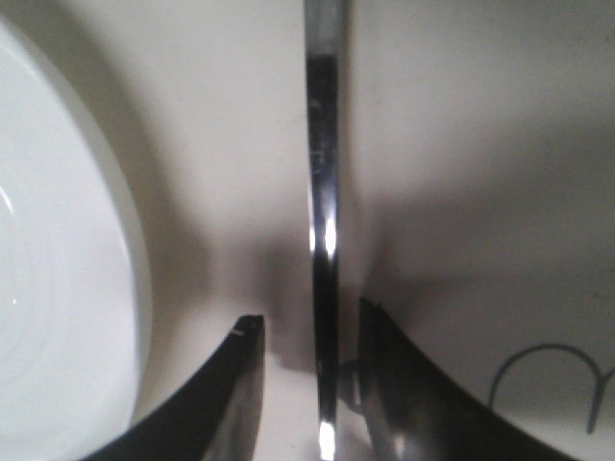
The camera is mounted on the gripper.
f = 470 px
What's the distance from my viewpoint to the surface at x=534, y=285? Somewhere near 11.5 centimetres.
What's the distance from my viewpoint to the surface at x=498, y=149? Somewhere near 10.9 centimetres.
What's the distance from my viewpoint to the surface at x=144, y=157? Somewhere near 12.8 centimetres.
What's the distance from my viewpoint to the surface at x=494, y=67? Somewhere near 10.5 centimetres.
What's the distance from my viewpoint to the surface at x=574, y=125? Somewhere near 10.4 centimetres.
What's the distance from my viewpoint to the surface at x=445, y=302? Somewhere near 12.1 centimetres.
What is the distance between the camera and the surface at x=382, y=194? Approximately 11.8 centimetres.
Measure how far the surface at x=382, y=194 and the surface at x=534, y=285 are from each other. approx 4.2 centimetres
